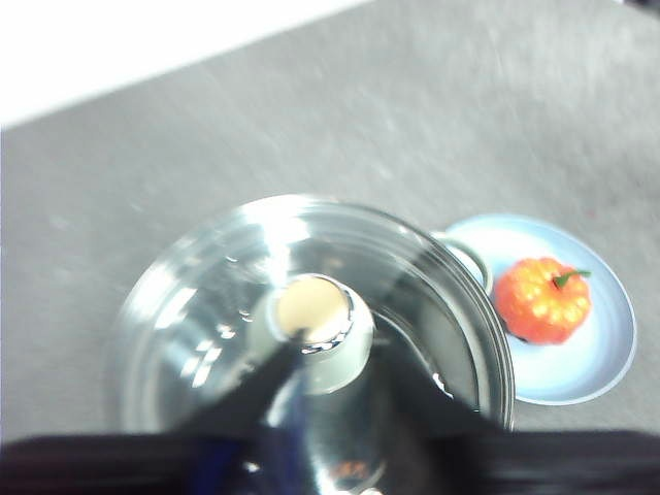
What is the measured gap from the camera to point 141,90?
65.1 centimetres

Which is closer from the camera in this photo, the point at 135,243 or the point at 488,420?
the point at 488,420

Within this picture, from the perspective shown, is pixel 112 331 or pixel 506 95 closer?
pixel 112 331

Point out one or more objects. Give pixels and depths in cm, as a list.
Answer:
- pumpkin [543,299]: 40.6 cm

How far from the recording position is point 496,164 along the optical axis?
1.901 feet

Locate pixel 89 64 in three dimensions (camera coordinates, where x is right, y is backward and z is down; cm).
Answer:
(-33.0, -62.5, -24.4)

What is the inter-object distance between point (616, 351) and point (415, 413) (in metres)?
0.429

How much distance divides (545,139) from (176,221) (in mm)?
467

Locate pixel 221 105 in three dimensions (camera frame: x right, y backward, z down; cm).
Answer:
(-15.7, -63.5, -19.3)

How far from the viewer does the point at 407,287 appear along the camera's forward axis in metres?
0.352

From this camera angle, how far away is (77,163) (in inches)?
22.45

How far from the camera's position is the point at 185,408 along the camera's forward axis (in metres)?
0.313

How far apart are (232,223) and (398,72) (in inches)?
17.91

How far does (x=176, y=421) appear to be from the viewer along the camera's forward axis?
0.989 feet

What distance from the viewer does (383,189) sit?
554 millimetres

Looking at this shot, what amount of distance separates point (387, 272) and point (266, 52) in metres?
0.493

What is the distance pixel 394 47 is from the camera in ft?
2.362

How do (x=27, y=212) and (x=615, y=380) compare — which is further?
(x=27, y=212)
